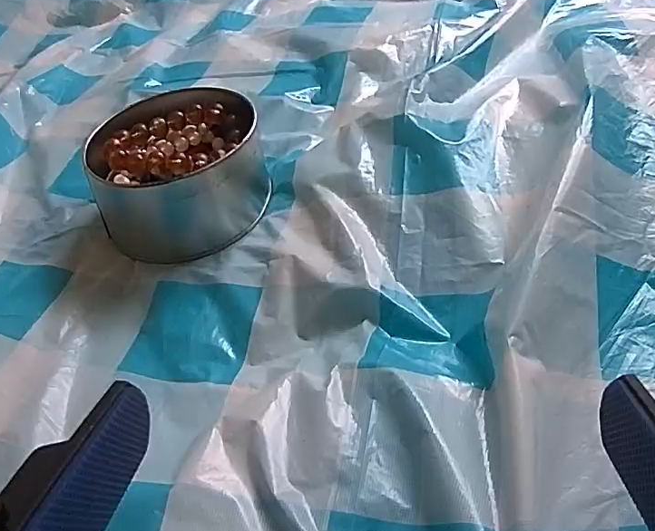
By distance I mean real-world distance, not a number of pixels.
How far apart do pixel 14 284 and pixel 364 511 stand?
22.8 cm

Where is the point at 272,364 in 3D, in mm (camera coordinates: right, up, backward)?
(-23, -41, -227)

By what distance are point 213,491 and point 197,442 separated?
0.080 feet

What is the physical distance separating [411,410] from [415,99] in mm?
192

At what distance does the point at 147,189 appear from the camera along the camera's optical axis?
25.3cm

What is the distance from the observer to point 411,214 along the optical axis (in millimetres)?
262

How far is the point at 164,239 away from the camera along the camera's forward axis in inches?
10.82

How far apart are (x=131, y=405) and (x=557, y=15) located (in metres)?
0.436

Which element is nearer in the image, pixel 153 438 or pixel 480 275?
pixel 153 438

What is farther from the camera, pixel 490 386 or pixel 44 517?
pixel 490 386

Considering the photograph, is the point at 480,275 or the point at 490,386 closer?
the point at 490,386

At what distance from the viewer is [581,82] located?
27.7 centimetres

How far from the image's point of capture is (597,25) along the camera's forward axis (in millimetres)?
334

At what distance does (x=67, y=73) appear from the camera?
450 millimetres

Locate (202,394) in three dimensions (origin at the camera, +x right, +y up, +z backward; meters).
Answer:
(-0.051, -0.052, -0.218)

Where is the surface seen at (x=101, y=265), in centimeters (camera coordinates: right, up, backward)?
(-12.3, -0.1, -28.6)

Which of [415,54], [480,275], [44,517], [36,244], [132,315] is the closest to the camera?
[44,517]

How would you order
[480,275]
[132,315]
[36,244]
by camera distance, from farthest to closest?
[36,244] > [132,315] > [480,275]

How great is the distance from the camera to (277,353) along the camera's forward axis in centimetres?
23.2

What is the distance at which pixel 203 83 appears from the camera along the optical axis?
0.396 m

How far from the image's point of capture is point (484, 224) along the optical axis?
0.247m

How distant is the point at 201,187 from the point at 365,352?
11.3 cm

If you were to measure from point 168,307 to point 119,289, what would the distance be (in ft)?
0.113
